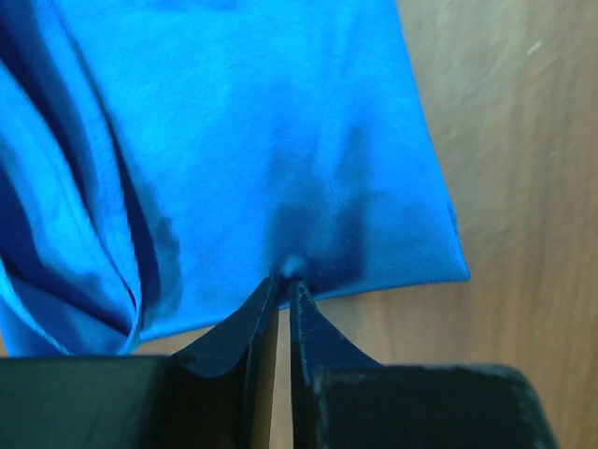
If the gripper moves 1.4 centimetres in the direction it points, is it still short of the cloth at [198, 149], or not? Yes
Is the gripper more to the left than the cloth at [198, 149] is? No
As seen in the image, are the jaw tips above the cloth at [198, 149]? No
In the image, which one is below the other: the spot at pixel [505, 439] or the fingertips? The spot at pixel [505, 439]
